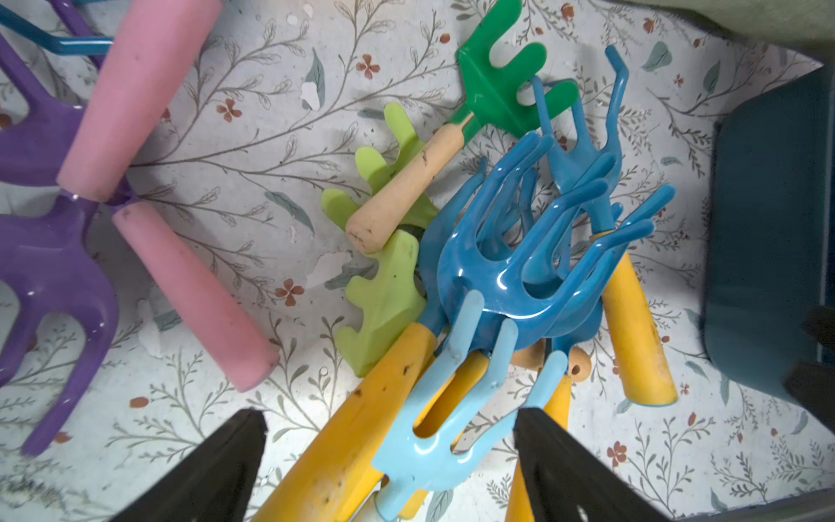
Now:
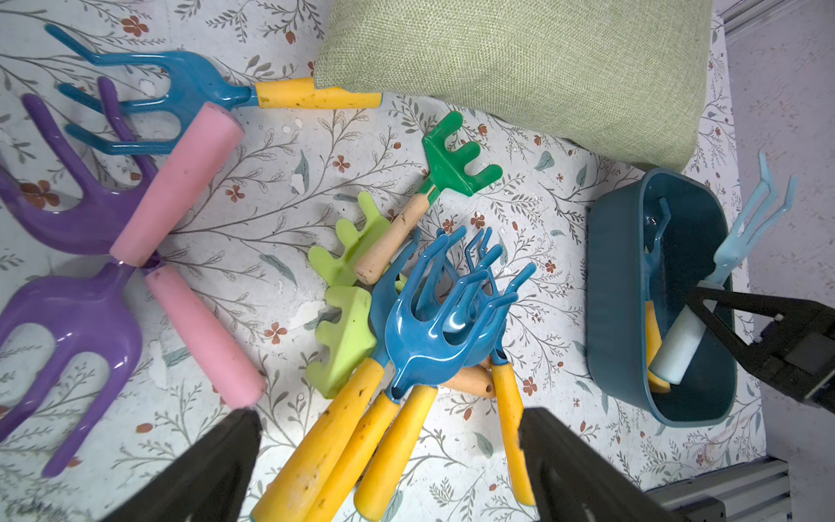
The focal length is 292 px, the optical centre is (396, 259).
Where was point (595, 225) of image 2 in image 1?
[728, 147]
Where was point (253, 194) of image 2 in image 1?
[253, 111]
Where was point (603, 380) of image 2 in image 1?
[724, 361]
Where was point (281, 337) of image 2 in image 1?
[296, 297]
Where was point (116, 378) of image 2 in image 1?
[94, 344]
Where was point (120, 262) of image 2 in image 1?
[75, 196]
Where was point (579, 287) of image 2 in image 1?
[699, 237]
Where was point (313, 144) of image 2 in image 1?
[329, 40]
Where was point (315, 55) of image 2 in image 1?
out of view
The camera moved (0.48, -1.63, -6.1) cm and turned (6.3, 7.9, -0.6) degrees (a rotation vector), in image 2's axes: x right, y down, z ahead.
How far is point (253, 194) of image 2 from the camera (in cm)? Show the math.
In image 1: (253, 111)
Lens distortion: small, but non-square pixels can throw off triangulation
Depth ~ 22.5 cm
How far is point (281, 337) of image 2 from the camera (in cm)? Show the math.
In image 1: (296, 297)
Lens distortion: small
Corrected for the turn = (296, 297) rotated by (-6.3, -7.9, 0.6) degrees = (245, 332)
Disparity in x = 245 - 281 = -36 px
Pixels from centre = 245 - 396 = -151 px
Depth = (focal length * move right - pixels from centre * move ahead) / disparity = (292 * 0.48 - (-151) * (-6.1)) / (-36) = (140.16 - 921.1) / (-36) = -780.94 / (-36) = 21.7 cm
